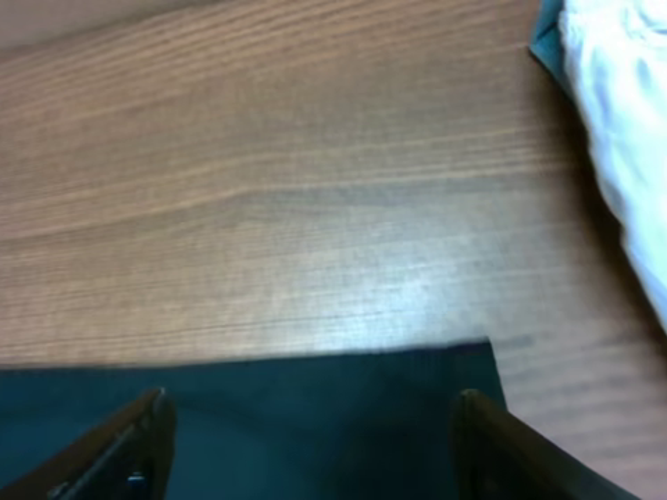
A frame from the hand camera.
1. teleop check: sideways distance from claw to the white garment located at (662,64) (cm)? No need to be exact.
right: 13cm
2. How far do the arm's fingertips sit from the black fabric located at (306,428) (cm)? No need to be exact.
16cm
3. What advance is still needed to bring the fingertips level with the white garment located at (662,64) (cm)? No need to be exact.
10cm
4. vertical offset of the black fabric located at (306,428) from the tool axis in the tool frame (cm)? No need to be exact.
down: 12cm
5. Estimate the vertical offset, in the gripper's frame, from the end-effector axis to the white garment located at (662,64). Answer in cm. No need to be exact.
up: 6cm
